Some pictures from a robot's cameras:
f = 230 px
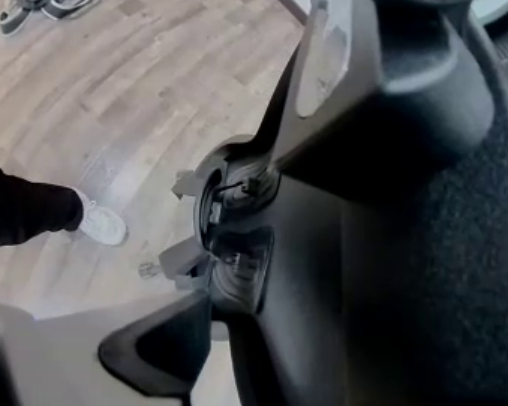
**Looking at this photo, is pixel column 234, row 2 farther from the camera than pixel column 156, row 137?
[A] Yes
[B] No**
A

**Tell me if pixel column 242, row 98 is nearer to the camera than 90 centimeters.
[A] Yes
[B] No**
B

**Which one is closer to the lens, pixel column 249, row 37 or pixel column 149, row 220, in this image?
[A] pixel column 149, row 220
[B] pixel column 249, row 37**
A

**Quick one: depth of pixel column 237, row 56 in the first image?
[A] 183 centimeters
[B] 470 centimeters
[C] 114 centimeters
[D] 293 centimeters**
C

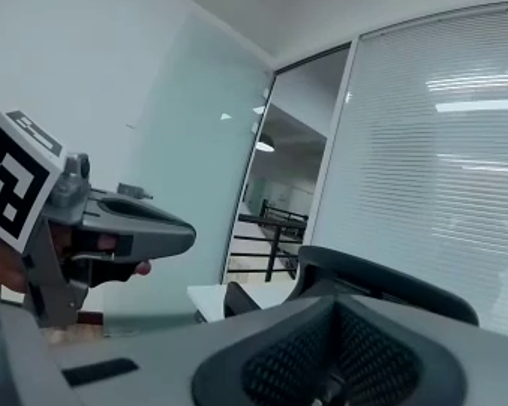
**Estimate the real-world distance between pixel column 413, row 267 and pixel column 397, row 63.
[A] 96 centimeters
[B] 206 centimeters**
A

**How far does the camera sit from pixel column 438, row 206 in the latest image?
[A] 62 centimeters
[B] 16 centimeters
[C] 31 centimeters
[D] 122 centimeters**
A

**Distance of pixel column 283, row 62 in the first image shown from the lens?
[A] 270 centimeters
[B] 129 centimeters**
B

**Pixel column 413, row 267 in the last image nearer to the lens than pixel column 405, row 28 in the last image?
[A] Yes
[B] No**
A

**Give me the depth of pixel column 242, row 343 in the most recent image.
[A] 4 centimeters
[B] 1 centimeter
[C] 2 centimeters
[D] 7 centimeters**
D

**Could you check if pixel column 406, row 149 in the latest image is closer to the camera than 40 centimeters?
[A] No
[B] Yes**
A

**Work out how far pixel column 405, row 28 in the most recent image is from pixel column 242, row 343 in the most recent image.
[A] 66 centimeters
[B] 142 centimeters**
B

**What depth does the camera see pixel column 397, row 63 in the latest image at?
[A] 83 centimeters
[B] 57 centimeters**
A

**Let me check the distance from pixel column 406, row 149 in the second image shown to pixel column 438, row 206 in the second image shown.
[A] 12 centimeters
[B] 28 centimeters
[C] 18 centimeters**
B

